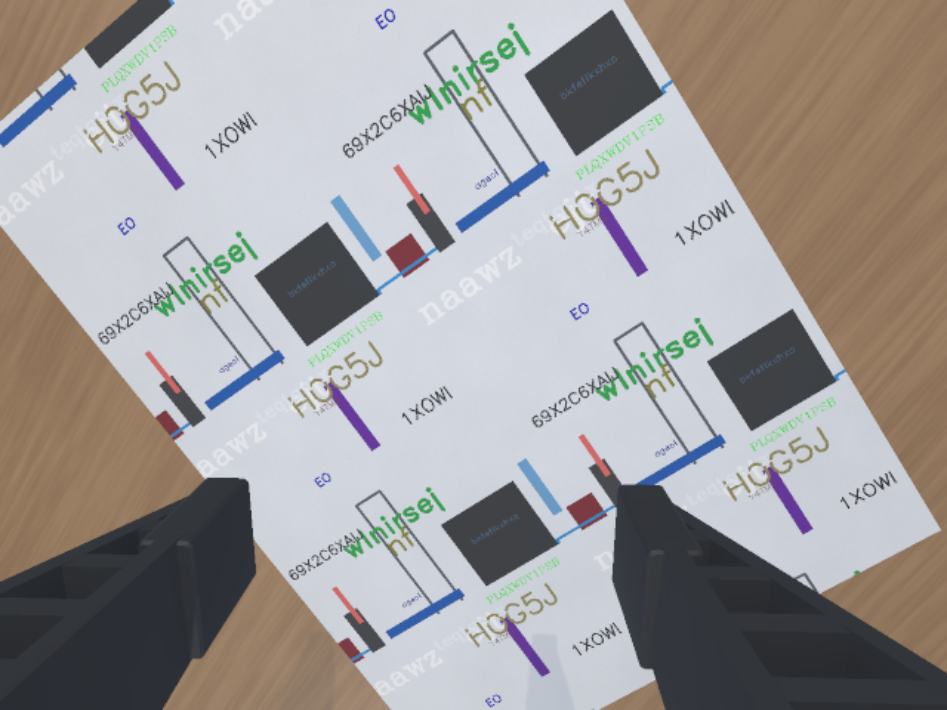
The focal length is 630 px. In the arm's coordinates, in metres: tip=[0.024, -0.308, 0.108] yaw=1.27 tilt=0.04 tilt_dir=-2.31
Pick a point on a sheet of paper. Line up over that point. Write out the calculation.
Sheet of paper: at (446, 320)
Spot straight below the gripper: (469, 385)
Error right in the image ≈ -0.008 m
Error up in the image ≈ 0.023 m
Image right, in the arm's axes = (cos(yaw), sin(yaw)) = (cos(1.27), sin(1.27)) = (0.296, 0.955)
Image up, in the arm's axes = (-sin(yaw), cos(yaw)) = (-0.955, 0.296)
Move = error right × image right + error up × image up = -0.008 × (0.296, 0.955) + 0.023 × (-0.955, 0.296) = (-0.024, -0.001) m
New position = tip + move = (0.024, -0.308) + (-0.024, -0.001) = (0.000, -0.309) m
Length of the move = √((-0.024)² + (-0.001)²) = 0.024 m
Lined up before the move (within 0.02 m)? 0.024 ≥ 0.02, so no
